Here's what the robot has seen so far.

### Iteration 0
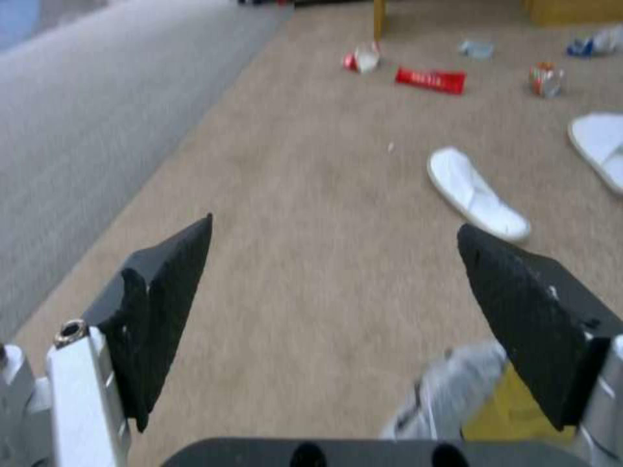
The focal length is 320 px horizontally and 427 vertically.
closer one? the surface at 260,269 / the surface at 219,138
the surface at 260,269
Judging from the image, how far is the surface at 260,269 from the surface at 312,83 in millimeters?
~740 mm

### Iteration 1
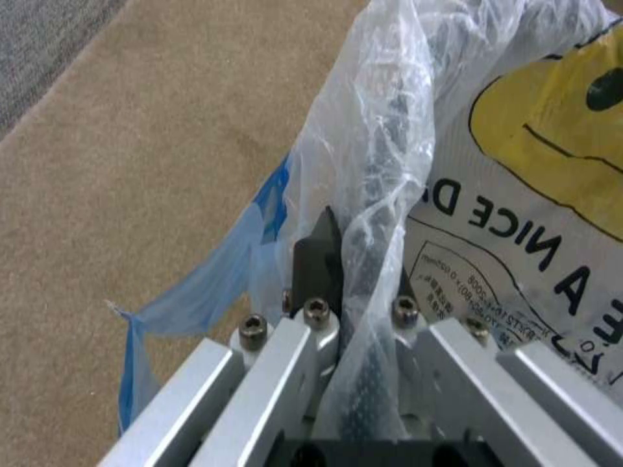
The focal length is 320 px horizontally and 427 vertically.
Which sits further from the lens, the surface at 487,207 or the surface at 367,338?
the surface at 487,207
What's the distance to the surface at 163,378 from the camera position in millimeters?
~346 mm
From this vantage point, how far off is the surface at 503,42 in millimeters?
~125 mm
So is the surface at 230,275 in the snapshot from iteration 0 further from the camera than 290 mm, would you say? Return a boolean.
true
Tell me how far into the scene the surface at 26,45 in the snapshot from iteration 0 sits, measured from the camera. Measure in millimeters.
~2347 mm
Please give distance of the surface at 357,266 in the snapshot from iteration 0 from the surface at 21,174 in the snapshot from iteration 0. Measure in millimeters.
~1139 mm
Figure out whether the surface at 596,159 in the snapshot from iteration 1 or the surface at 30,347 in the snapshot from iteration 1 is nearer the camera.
the surface at 596,159 in the snapshot from iteration 1
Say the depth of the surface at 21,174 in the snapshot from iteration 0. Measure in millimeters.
~1030 mm
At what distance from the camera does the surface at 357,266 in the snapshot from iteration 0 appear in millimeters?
~600 mm
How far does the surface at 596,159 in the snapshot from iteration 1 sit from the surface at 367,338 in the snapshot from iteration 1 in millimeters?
~152 mm
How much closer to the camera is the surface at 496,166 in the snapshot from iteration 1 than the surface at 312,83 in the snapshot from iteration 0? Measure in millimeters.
1000 mm
